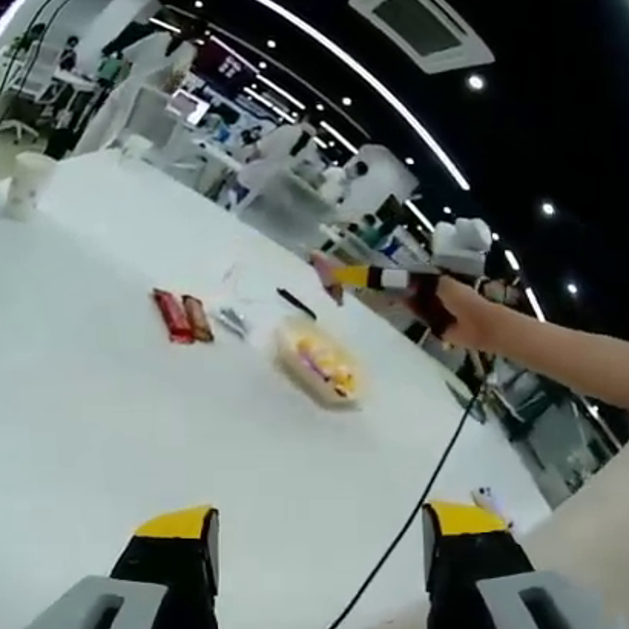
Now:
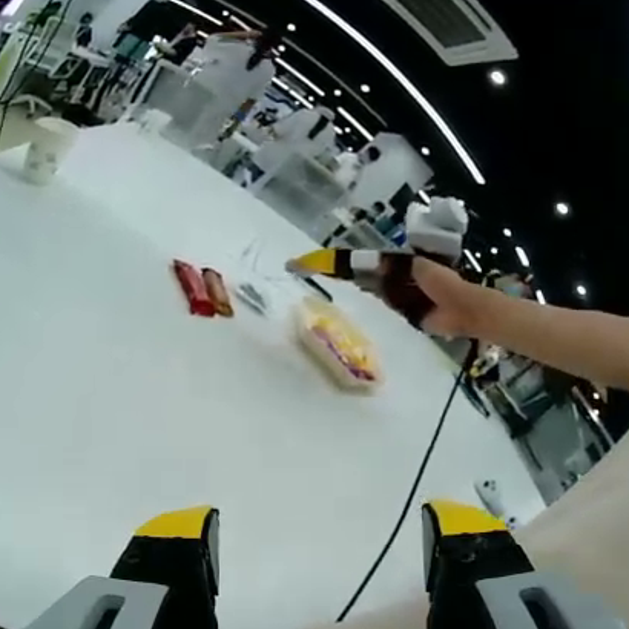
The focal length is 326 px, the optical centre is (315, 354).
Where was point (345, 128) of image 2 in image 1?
[330, 142]
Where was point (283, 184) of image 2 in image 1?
[268, 203]
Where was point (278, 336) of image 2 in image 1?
[260, 359]
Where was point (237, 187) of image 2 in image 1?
[220, 210]
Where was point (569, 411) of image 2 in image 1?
[569, 410]
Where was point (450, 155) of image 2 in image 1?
[434, 164]
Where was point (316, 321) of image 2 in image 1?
[299, 341]
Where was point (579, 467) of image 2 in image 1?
[581, 463]
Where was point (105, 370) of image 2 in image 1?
[88, 400]
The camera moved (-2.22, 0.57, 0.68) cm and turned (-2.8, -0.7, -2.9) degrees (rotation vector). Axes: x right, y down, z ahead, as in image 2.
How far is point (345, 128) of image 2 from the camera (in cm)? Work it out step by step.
Same point in image 1: (330, 142)
Lens distortion: too large to triangulate
Depth by eye ≈ 487.0 cm
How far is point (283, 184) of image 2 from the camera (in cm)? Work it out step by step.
Same point in image 1: (268, 203)
Lens distortion: too large to triangulate
Depth by eye ≈ 163.8 cm
